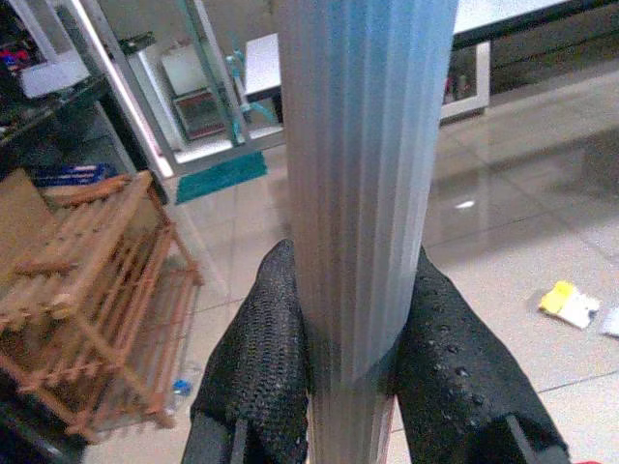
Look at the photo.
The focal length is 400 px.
* **which farther the point at (328, 417) or the point at (156, 352):** The point at (156, 352)
* **the point at (260, 307) distance to camera:** 7.2 centimetres
* **foreground pick, the point at (36, 110) vs the point at (111, 446):** The point at (111, 446)
* **lens-to-point at (189, 312) distance:** 124.3 centimetres
